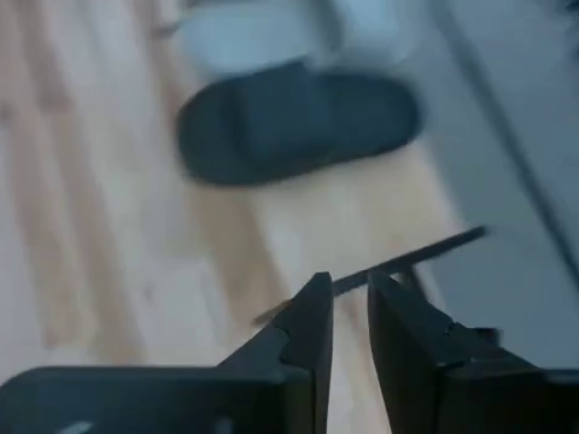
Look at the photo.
Point (169, 129) and point (538, 36): how much farther off is the second one? [metres]
1.645

For the log: distance between point (214, 304) and point (430, 404)? [metres]
0.403

How far away does point (109, 198) sit from the point where this was shot? [metres]
0.449

